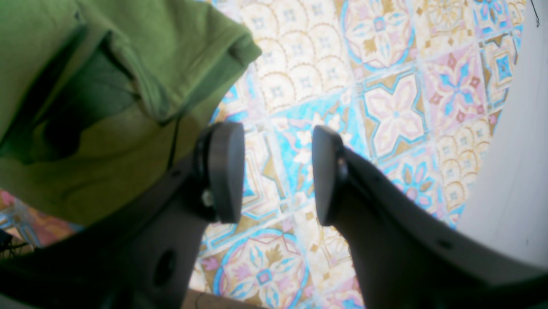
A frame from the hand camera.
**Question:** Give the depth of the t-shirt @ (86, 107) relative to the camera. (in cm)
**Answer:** Looks like 14.7 centimeters.

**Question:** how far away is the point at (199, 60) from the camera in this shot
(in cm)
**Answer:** Roughly 15.9 centimeters.

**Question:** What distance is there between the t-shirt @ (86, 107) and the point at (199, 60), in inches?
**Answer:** Somewhere around 3.0 inches.

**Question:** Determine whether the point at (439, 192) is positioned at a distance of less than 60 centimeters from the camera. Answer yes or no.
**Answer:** Yes

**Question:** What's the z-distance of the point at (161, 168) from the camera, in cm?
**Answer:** Somewhere near 16.7 centimeters.

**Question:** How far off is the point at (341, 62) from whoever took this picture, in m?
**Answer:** It's about 0.216 meters away.

